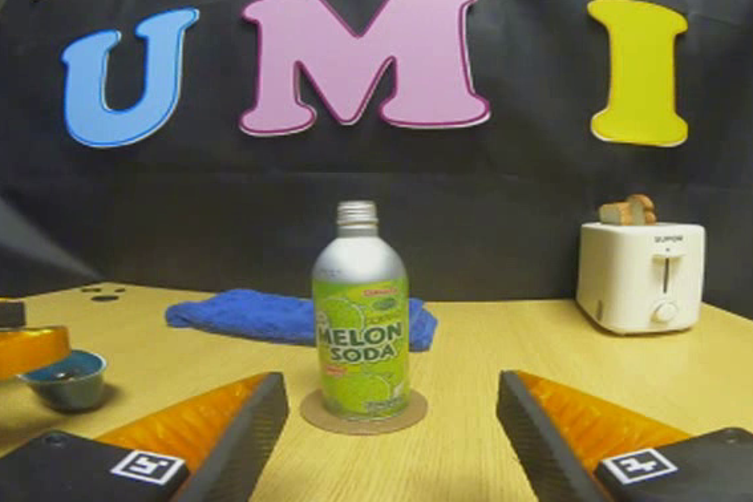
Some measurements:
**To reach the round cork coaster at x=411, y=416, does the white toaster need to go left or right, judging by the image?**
left

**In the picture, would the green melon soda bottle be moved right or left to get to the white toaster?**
right

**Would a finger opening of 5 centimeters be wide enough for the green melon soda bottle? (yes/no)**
no

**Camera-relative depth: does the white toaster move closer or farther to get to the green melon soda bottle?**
closer

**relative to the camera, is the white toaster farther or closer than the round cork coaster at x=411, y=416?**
farther

